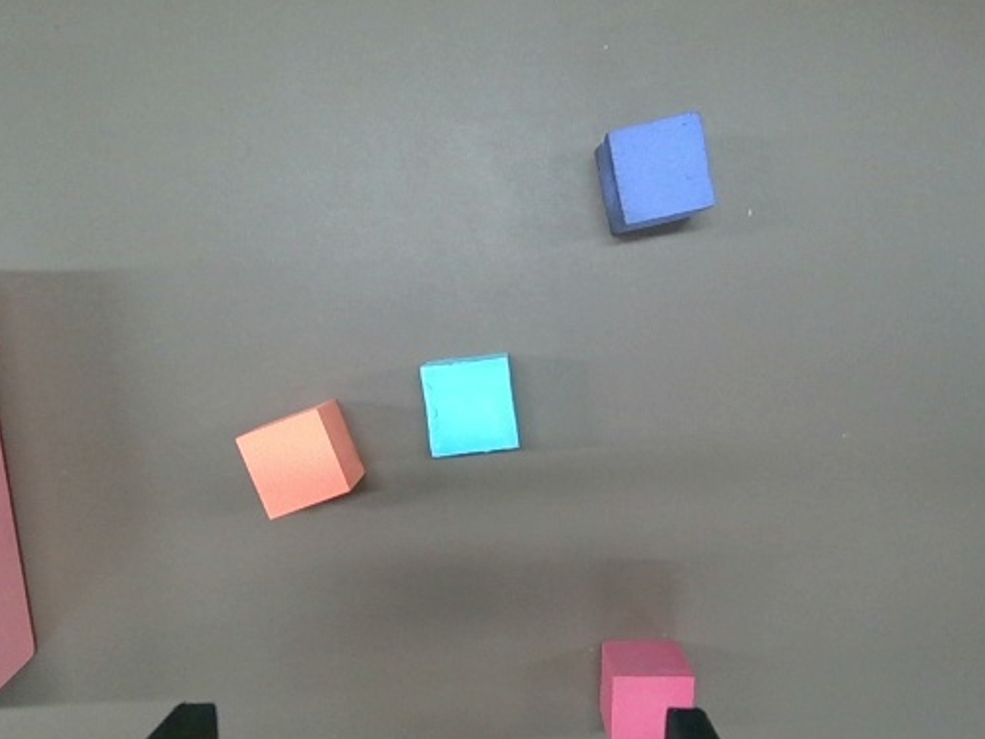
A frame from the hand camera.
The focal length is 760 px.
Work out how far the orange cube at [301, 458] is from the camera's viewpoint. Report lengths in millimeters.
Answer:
I'd estimate 501 mm.
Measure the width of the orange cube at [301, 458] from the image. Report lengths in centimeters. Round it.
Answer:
My estimate is 8 cm.
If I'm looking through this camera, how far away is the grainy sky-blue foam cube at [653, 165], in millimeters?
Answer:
Its depth is about 472 mm.
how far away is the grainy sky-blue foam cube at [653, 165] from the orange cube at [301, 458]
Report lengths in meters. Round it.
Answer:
My estimate is 0.29 m.
